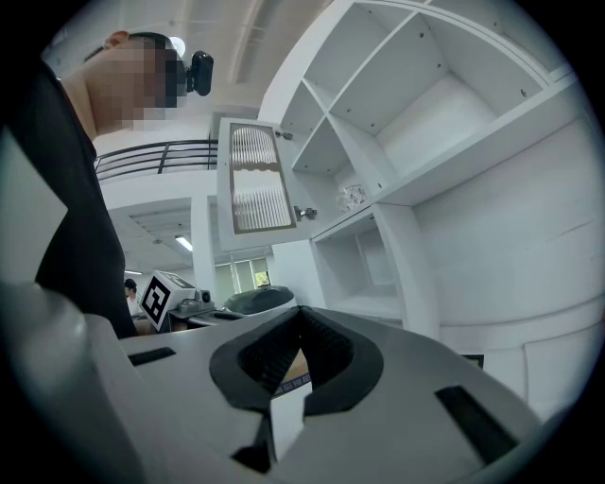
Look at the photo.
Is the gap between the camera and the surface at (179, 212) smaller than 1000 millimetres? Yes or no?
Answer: no
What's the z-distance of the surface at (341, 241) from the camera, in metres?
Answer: 0.562 metres
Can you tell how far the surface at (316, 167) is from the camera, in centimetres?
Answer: 60.4 centimetres
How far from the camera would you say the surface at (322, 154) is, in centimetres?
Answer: 52.8 centimetres
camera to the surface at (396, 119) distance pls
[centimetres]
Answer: 36.1 centimetres
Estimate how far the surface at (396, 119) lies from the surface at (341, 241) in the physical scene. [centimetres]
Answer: 51.1 centimetres
